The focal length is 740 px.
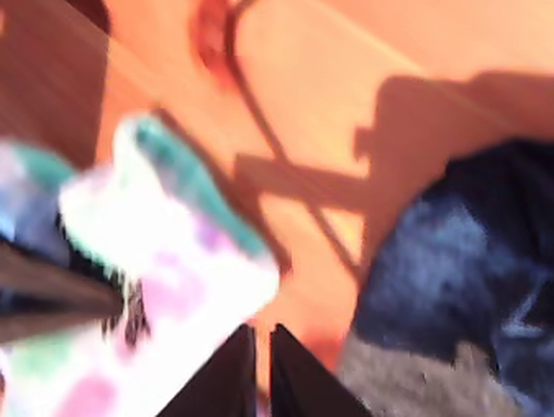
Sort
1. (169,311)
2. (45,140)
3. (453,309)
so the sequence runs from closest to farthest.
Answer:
(453,309) < (169,311) < (45,140)

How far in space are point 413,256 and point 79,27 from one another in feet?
0.454

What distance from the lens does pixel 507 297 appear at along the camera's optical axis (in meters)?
0.173

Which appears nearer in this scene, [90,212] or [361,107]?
[361,107]

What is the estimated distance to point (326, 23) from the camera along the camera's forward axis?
20.1 cm

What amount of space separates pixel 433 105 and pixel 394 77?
13 mm

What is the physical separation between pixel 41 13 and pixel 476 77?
0.505ft

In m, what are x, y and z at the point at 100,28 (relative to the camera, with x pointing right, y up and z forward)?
(-0.058, 0.059, 0.243)

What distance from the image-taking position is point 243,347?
118 millimetres

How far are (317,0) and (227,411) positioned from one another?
135 millimetres

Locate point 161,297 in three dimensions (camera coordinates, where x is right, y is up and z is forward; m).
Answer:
(-0.035, -0.027, 0.226)

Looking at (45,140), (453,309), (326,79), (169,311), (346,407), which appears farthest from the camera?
(45,140)

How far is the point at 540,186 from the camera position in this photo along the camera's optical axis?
0.170 meters

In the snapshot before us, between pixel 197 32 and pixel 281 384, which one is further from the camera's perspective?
pixel 197 32

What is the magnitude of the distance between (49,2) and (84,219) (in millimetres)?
79

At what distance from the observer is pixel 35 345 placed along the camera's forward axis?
24.4 centimetres

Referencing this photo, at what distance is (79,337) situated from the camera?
24.2cm

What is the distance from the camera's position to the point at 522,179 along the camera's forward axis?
17.3 centimetres

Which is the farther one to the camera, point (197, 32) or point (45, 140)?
point (45, 140)

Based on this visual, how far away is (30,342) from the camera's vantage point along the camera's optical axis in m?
0.244

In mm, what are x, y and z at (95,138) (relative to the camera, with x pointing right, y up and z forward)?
(-62, 24, 251)

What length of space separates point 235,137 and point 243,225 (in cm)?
2.7

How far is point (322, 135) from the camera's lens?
0.677 feet
